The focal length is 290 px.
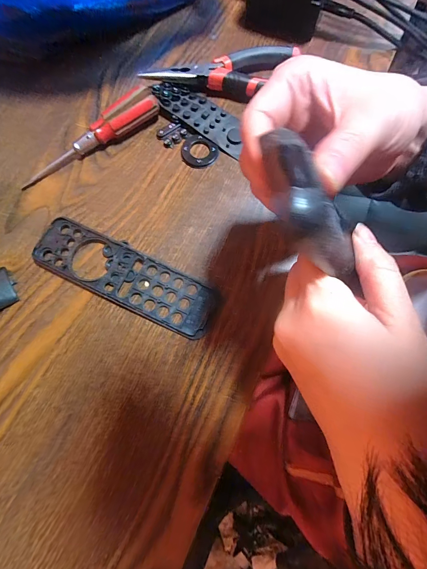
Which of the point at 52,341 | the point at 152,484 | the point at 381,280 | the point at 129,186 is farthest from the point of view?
the point at 129,186

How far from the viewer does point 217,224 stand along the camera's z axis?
24.6cm

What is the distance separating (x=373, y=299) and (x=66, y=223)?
0.773ft

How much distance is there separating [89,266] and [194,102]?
0.596 ft

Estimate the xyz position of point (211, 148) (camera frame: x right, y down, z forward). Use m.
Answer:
(-0.001, -0.128, 0.258)

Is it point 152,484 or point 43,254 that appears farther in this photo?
point 43,254

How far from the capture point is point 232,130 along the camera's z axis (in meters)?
0.260

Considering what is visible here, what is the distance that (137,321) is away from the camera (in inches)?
9.13

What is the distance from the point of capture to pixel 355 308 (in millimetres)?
123

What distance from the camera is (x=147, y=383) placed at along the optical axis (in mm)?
222

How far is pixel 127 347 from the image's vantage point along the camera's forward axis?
0.749 feet

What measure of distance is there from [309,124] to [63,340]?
0.224 metres

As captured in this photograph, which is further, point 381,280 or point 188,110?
point 188,110

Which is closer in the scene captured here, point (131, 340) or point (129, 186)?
point (131, 340)

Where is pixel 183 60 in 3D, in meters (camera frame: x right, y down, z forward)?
(-0.030, -0.231, 0.280)

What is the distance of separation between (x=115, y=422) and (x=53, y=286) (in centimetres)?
11.6

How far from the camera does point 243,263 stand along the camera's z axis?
0.238 m

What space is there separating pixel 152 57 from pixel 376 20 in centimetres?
22.7

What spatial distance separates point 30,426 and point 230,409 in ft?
0.464

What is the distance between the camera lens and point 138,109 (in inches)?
9.82

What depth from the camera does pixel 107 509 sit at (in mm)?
204

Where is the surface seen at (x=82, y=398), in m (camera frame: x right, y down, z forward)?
(-0.094, 0.081, 0.222)

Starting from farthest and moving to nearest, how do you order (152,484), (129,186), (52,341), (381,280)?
(129,186)
(52,341)
(152,484)
(381,280)
